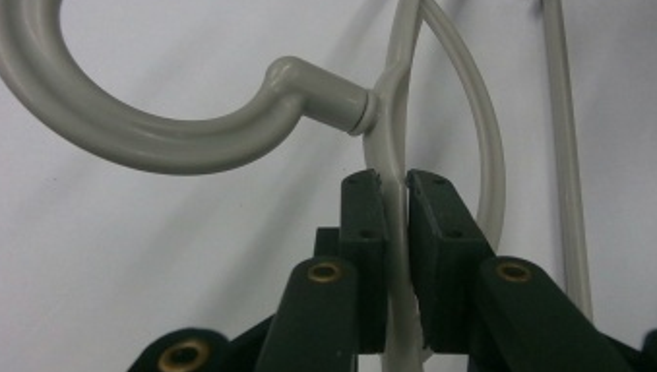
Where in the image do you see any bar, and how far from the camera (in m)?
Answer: x=394, y=206, 0.093 m
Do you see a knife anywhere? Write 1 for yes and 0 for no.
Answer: 0
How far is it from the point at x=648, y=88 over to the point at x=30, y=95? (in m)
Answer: 0.227
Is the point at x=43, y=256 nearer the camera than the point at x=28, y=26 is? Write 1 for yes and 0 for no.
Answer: 0
